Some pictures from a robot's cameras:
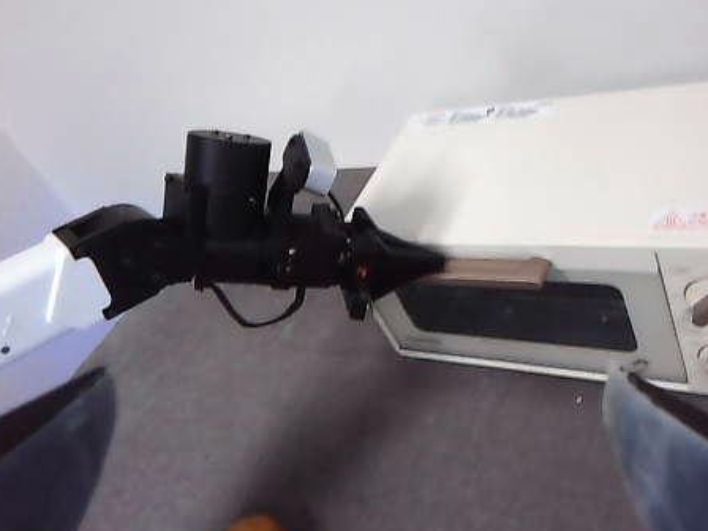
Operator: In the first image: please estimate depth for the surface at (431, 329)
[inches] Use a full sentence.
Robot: The surface at (431, 329) lies at roughly 28.5 in from the camera.
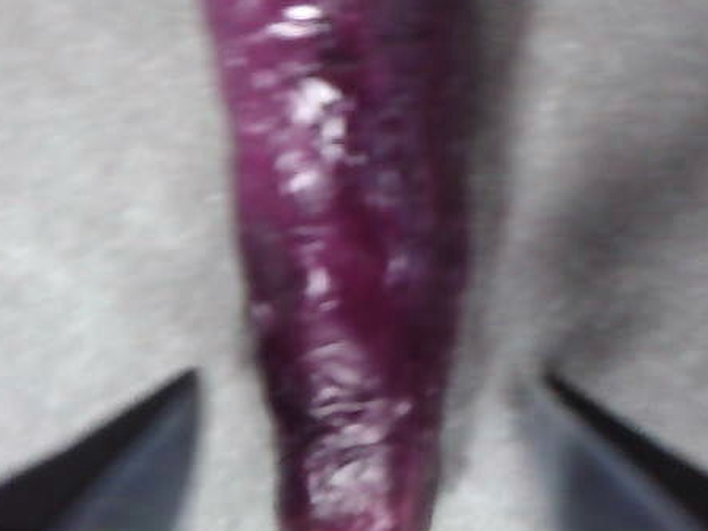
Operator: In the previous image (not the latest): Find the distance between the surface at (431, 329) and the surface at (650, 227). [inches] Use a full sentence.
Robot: The surface at (431, 329) and the surface at (650, 227) sit about 10.5 in from each other.
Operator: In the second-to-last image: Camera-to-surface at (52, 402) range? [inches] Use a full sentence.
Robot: The camera is separated from the surface at (52, 402) by 3.6 in.
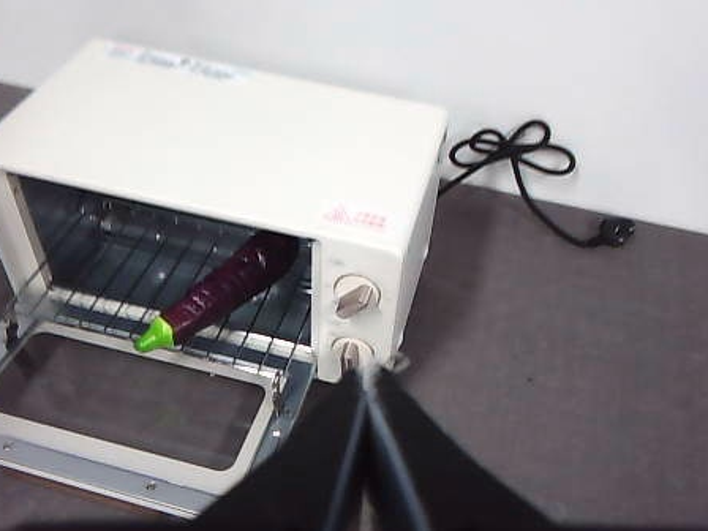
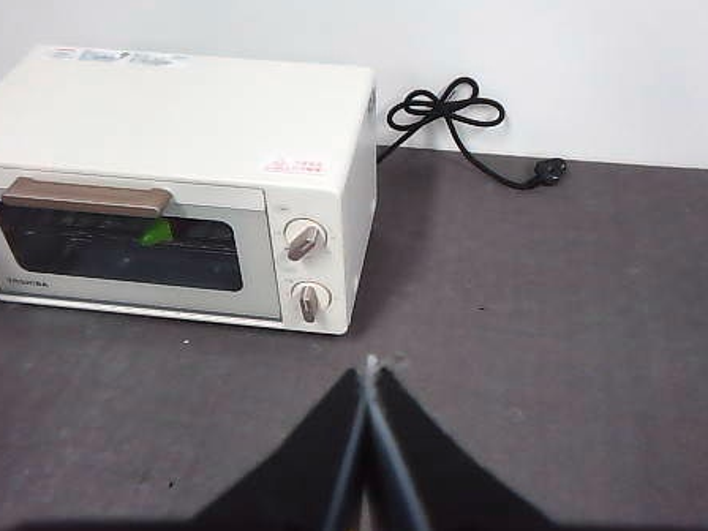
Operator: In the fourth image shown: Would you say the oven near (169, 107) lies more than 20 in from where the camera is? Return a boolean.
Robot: True
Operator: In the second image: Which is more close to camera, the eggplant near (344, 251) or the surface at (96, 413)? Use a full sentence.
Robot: Between the eggplant near (344, 251) and the surface at (96, 413), the one closer to the camera is the eggplant near (344, 251).
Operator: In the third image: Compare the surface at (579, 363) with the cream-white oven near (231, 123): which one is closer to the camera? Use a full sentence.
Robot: Comparing the surface at (579, 363) with the cream-white oven near (231, 123), the nearer to the camera is the cream-white oven near (231, 123).
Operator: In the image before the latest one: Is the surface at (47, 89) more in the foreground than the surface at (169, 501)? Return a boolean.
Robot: False
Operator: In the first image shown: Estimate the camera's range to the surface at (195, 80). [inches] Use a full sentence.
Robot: The depth of the surface at (195, 80) is 46.5 in.
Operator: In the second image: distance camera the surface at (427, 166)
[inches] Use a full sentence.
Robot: The range from the camera to the surface at (427, 166) is 4.0 in.
